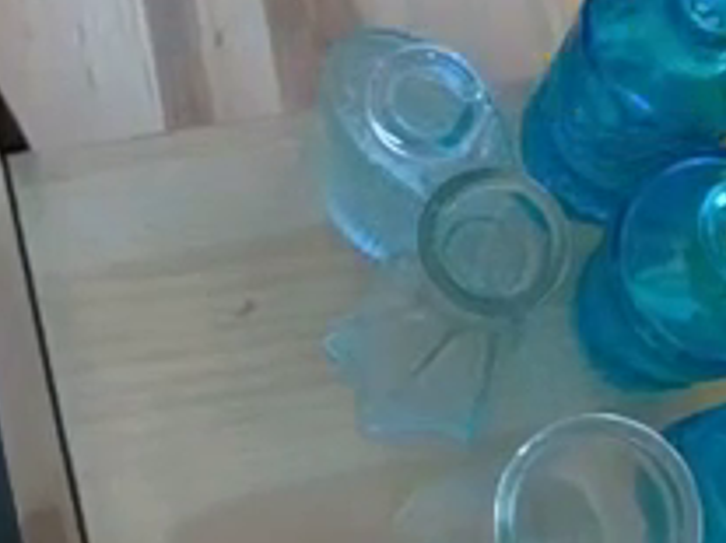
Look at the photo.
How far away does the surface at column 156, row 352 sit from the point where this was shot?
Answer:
38.3cm
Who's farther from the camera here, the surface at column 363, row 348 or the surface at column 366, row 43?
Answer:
the surface at column 363, row 348
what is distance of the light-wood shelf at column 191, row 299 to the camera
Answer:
38.9cm
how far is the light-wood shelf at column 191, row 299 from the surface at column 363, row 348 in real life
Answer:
5.8cm
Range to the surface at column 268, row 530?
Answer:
37.0cm
